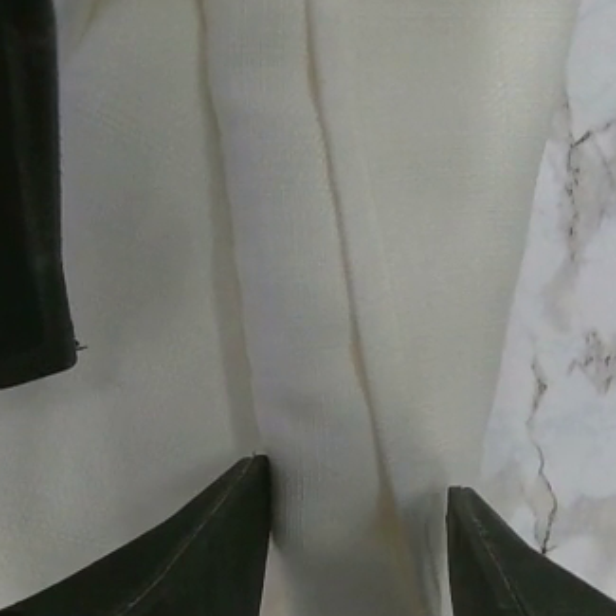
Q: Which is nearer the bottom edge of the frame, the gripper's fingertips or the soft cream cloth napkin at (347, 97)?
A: the gripper's fingertips
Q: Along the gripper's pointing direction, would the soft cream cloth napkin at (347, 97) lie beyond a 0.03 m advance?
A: yep
